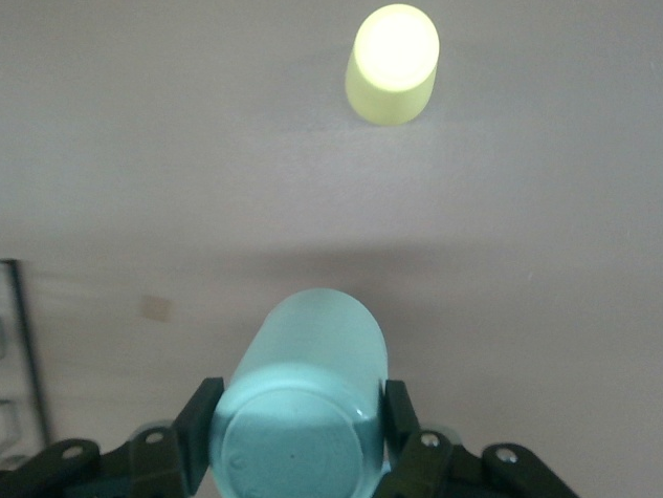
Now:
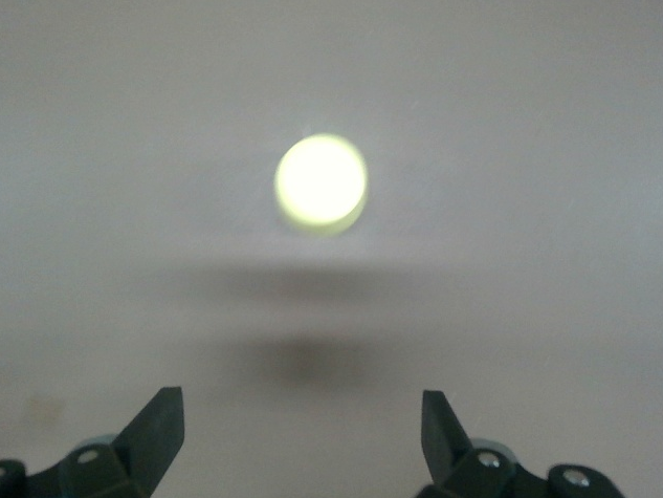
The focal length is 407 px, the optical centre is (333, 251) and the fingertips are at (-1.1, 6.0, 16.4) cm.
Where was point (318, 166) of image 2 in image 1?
[393, 33]
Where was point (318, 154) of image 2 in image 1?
[394, 20]
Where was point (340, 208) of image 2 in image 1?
[413, 75]
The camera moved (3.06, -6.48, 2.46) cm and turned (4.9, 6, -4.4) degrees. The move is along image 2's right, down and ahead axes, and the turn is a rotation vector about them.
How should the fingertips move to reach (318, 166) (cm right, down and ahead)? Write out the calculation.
Same point in image 1: (393, 33)
Lens distortion: small
Corrected for the turn = (393, 33) rotated by (-4.9, -6, 4.4) degrees = (363, 81)
Shift in y = 81 - 166 = -85 px
Pixels from centre = 81 - 251 = -170 px
Depth = (focal length * move down - pixels from centre * move ahead) / shift = (407 * (-6.48) - (-170) * 2.46) / (-85) = (-2637.36 - (-418.2)) / (-85) = -2219.16 / (-85) = 26.1 cm
Right of the camera = (x - centre x) * depth / focal length = (318 - 333) * 26.1 / 407 = -1.0 cm
Down from the camera = (y - centre y) * depth / focal length = (166 - 251) * 26.1 / 407 = -5.5 cm
Offset = (right, down, depth) - fingertips = (-1.0, -5.5, 26.1) - (-1.1, 6.0, 16.4) = (0.1, -11.5, 9.7) cm
Is that point where the fingertips would close? no
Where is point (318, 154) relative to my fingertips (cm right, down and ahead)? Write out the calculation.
Same point in image 1: (394, 20)
Lens distortion: small
Corrected for the turn = (394, 20) rotated by (-4.9, -6, 4.4) degrees = (365, 70)
Shift in y = 70 - 154 = -84 px
Pixels from centre = 70 - 251 = -181 px
Depth = (focal length * move down - pixels from centre * move ahead) / shift = (407 * (-6.48) - (-181) * 2.46) / (-84) = (-2637.36 - (-445.26)) / (-84) = -2192.1 / (-84) = 26.1 cm
Right of the camera = (x - centre x) * depth / focal length = (318 - 333) * 26.1 / 407 = -1.0 cm
Down from the camera = (y - centre y) * depth / focal length = (154 - 251) * 26.1 / 407 = -6.2 cm
Offset = (right, down, depth) - fingertips = (-1.0, -6.2, 26.1) - (-1.1, 6.0, 16.4) = (0.1, -12.2, 9.7) cm
Is that point where the fingertips would close? no
